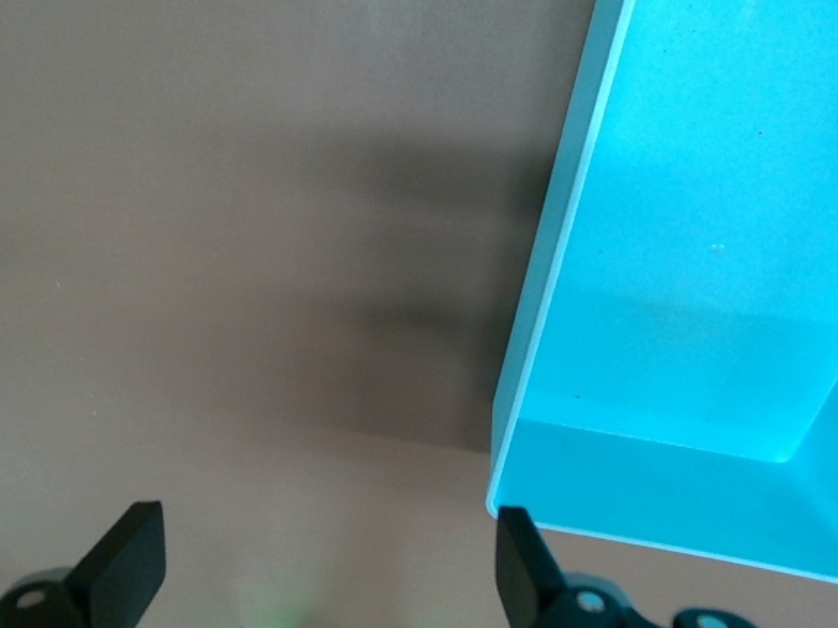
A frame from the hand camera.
Determine whether the box at (667, 403) is within 0.2 meters of the end-effector fingertips. (Y/N)
Answer: N
